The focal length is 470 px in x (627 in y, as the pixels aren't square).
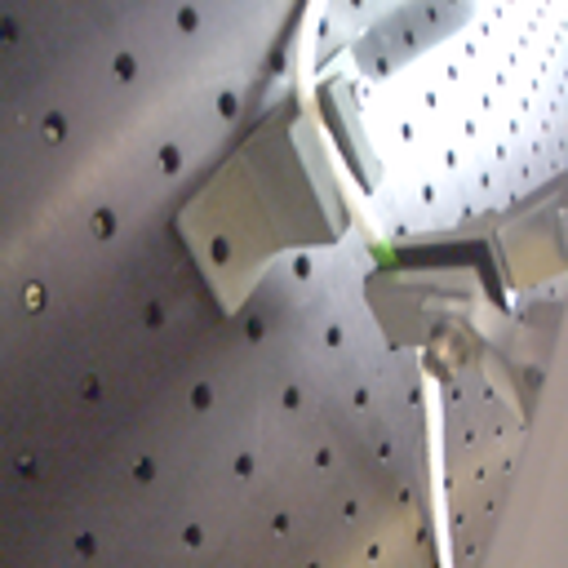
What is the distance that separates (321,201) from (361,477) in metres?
0.095

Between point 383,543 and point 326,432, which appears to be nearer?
point 326,432

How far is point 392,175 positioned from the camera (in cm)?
19.0

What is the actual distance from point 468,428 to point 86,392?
0.190 metres

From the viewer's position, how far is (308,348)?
16.5 cm

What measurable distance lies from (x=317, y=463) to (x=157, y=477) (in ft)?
0.226

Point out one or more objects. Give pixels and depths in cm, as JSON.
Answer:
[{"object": "grey bracket", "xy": [255, 210], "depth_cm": 14.6}]

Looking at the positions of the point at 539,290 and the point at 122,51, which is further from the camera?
the point at 539,290

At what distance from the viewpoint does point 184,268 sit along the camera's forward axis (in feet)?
0.448

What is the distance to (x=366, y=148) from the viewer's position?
0.462 ft

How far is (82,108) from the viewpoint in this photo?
116mm

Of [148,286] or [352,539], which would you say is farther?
[352,539]

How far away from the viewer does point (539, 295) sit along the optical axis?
0.280 m

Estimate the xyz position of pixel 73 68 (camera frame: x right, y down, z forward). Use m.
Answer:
(-0.059, -0.045, 0.114)

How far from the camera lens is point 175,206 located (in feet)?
0.440

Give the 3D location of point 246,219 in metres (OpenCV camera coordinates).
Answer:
(-0.013, -0.016, 0.144)

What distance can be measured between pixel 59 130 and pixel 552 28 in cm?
35.2

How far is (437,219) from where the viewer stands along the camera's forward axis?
0.210 metres
